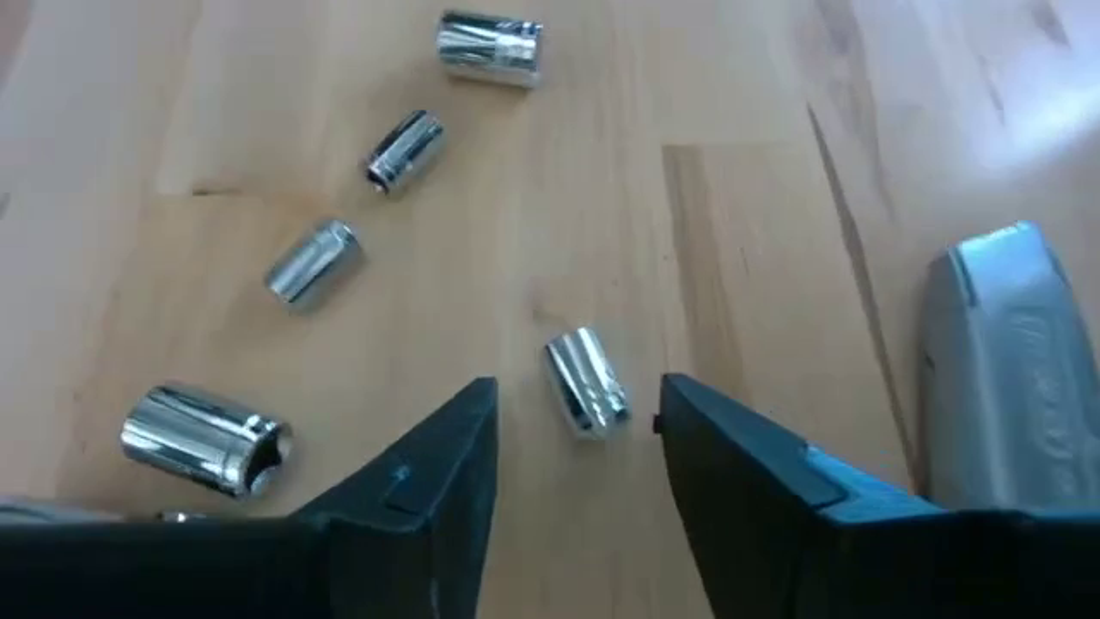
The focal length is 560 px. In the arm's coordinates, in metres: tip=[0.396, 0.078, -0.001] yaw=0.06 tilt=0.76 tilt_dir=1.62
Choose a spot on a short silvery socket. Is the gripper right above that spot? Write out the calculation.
Short silvery socket: pixel (585, 382)
Spot straight below the gripper: (596, 408)
Gap right in the picture ≈ -0.003 m
Gap up in the picture ≈ 0.005 m
Picture right, in the arm's axes = (cos(yaw), sin(yaw)) = (cos(0.06), sin(0.06)) = (0.998, 0.060)
Picture up, in the arm's axes = (-sin(yaw), cos(yaw)) = (-0.060, 0.998)
Move = gap right · picture right + gap up · picture up = -0.003 · (0.998, 0.060) + 0.005 · (-0.060, 0.998) = (-0.003, 0.005) m
New position = tip + move = (0.396, 0.078) + (-0.003, 0.005) = (0.393, 0.083) m
Length of the move = √((-0.003)² + 0.005²) = 0.006 m
Lined up (within 0.02 m)? 0.006 < 0.02, so yes
